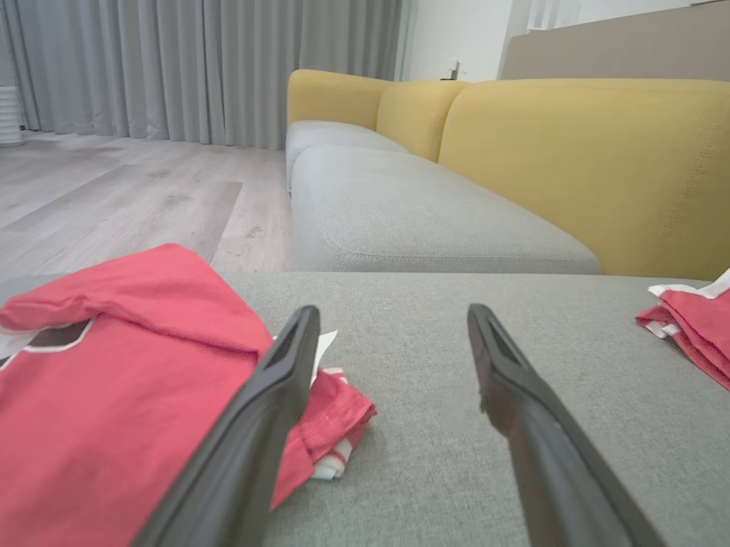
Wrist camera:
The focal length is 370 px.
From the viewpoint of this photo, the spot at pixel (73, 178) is 1955 mm away.
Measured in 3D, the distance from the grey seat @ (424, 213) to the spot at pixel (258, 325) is 527 mm.
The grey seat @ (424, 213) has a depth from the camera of 697 mm.
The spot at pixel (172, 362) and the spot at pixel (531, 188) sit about 993 mm from each other.
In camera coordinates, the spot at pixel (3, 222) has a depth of 1359 mm.
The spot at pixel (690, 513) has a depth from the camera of 168 mm.
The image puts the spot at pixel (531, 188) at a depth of 967 mm.
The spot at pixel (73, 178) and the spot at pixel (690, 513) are 2496 mm apart.
